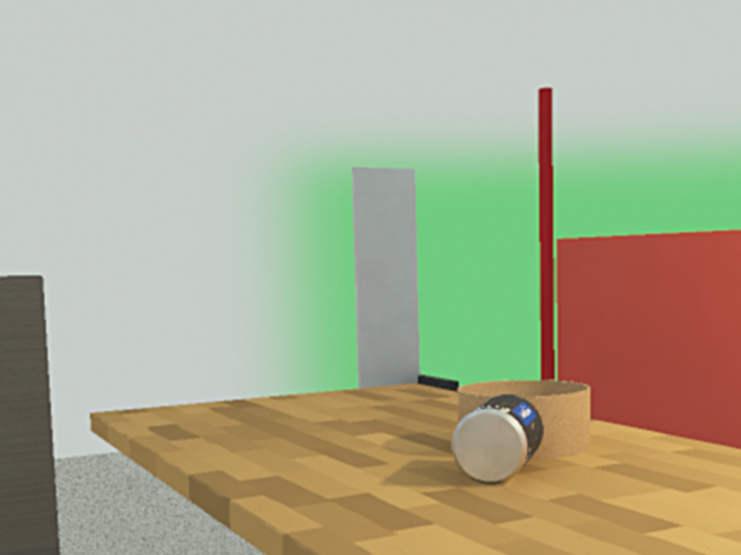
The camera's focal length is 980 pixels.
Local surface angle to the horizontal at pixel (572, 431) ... 89°
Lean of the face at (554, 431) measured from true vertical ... 1°
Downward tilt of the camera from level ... 1°
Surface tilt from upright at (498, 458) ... 0°
